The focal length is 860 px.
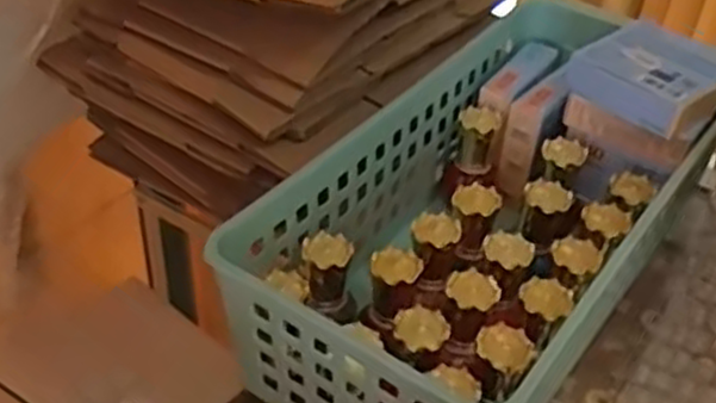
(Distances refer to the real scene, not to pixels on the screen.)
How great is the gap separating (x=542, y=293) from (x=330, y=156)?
0.11 m

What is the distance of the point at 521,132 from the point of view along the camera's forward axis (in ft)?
1.52

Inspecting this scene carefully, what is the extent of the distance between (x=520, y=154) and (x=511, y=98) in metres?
0.03

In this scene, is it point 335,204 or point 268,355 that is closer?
point 268,355

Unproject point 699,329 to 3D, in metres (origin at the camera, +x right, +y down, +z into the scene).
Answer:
(0.138, 0.052, 0.352)

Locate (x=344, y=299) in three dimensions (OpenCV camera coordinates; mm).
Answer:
(-6, 45, 391)

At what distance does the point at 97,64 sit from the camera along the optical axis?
47.1 centimetres

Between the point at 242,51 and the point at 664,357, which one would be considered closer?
the point at 664,357

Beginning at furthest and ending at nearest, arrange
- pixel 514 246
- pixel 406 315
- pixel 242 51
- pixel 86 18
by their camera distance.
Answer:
pixel 86 18 → pixel 242 51 → pixel 514 246 → pixel 406 315

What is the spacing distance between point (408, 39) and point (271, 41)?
0.266ft

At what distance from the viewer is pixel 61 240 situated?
79.3cm

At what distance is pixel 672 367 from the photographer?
1.170 ft

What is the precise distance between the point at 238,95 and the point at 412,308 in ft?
0.47

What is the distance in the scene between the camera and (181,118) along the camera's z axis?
0.44 meters

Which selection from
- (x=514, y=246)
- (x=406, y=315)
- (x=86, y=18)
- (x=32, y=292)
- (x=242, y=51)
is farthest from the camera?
(x=32, y=292)

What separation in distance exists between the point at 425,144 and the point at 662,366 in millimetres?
166

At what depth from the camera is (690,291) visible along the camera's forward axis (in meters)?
0.36

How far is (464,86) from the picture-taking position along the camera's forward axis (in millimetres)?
470

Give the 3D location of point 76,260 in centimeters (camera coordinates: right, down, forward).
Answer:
(-26.6, 5.6, 80.8)

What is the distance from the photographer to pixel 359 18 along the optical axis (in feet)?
1.41

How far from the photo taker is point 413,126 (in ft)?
1.44

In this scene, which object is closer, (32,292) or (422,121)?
(422,121)

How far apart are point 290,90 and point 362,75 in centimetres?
5.1
